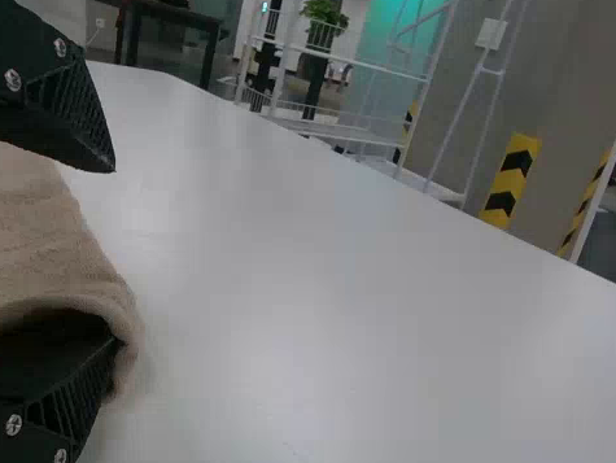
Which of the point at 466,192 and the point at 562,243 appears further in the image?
the point at 562,243

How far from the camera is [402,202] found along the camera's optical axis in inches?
23.52

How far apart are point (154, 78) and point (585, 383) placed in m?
0.959

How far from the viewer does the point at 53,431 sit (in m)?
0.127

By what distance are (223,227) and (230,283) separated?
0.094 metres

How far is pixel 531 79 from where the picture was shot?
2.159 m

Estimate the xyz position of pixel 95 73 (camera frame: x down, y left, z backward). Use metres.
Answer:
(-0.291, 0.391, -0.938)

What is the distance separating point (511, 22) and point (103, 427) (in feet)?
7.876

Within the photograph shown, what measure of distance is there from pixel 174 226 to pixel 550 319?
0.963 feet

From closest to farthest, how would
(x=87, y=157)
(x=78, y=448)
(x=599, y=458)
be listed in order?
(x=78, y=448), (x=87, y=157), (x=599, y=458)

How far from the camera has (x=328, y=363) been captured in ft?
0.871

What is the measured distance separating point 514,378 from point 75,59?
0.903 feet

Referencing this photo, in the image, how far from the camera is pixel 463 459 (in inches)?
8.74

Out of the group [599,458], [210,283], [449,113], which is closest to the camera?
[599,458]

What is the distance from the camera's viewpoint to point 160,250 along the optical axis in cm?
34.2

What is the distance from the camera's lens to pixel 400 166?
87.35 inches

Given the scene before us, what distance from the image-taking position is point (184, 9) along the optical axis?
1.979 m

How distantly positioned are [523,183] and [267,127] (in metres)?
1.741

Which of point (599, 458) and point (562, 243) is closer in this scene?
point (599, 458)

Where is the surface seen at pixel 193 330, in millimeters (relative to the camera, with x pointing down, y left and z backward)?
(52, 59, -263)

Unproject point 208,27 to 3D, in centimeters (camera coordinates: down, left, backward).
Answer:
(-82.3, 40.3, -207.8)

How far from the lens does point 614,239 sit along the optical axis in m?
4.757

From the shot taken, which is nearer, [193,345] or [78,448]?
[78,448]
